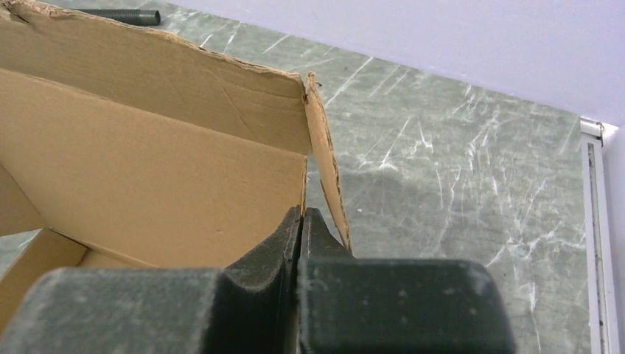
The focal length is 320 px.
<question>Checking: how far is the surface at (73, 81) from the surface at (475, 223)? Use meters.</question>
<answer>approx. 0.400 meters</answer>
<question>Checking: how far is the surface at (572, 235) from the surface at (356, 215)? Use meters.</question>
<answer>approx. 0.261 meters</answer>
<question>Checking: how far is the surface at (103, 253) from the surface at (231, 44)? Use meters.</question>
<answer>approx. 0.375 meters</answer>
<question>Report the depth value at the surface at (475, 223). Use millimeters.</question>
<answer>approx. 385 millimeters</answer>
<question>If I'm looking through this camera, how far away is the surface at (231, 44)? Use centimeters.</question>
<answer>approx. 53.5 centimeters</answer>
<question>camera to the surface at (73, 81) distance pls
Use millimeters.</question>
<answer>approx. 161 millimeters</answer>
